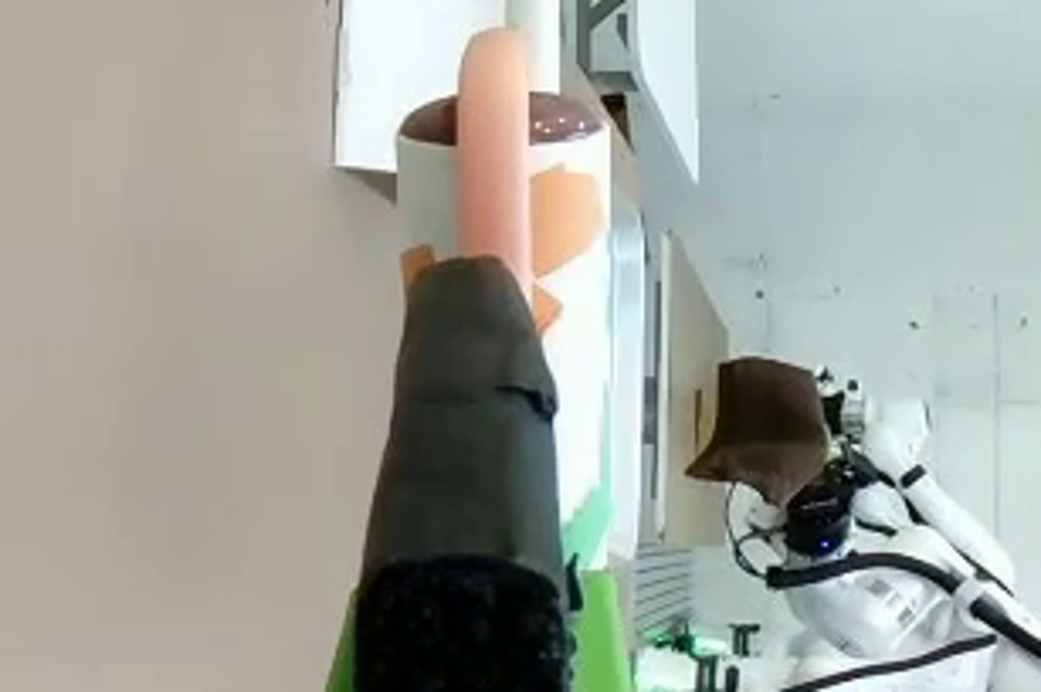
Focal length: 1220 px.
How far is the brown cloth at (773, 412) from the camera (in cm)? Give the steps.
Actual span ≈ 13.2 cm
Edges: (750, 483), (790, 364)
Span in the image = √((790 − 750)² + (483 − 364)²) = 126 px
Depth = focal length × actual span ÷ span in the image = 1220 × 13.2 ÷ 126 = 127.8 cm
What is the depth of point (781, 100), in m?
4.243
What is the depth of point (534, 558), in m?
0.115
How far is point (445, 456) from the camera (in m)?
0.133
